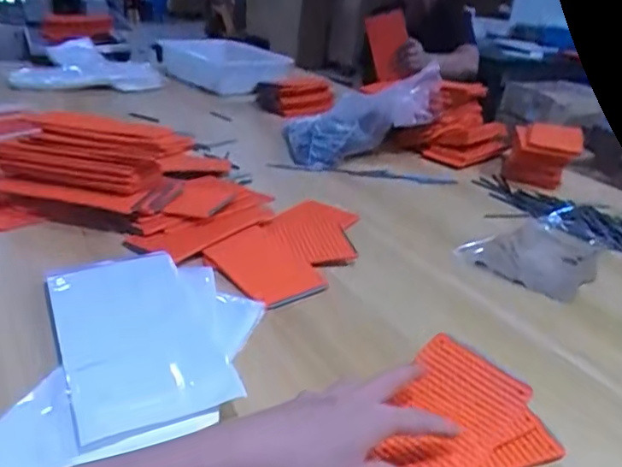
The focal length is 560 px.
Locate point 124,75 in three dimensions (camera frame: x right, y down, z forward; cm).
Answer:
(-40.1, -33.9, 120.7)

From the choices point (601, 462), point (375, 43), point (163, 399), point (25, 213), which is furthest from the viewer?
point (375, 43)

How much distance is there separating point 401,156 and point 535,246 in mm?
513

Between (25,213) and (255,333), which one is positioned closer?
(255,333)

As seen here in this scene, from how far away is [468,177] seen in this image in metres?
1.124

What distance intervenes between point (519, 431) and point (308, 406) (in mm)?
217

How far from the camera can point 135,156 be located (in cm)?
71.0

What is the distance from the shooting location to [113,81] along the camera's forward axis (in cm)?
119.8

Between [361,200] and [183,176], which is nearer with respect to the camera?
[183,176]

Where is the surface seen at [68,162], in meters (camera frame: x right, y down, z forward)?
(-0.296, -0.086, 0.685)

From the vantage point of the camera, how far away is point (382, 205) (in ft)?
3.414

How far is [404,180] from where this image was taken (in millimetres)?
1071

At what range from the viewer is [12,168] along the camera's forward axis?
71.4 centimetres

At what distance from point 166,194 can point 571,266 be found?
57.8 cm

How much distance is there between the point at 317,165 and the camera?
109.0 centimetres

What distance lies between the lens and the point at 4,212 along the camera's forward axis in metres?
0.702

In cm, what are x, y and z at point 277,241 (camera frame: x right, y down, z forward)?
(-4.4, 1.0, 72.4)

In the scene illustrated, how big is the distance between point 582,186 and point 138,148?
2.704 ft

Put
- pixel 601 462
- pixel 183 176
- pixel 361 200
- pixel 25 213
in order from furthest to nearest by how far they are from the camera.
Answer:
pixel 361 200 > pixel 183 176 > pixel 25 213 > pixel 601 462

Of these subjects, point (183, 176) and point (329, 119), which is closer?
point (183, 176)

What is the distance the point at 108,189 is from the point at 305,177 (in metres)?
0.442

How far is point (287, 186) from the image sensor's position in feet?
3.465

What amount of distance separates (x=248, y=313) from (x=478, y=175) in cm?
71.9
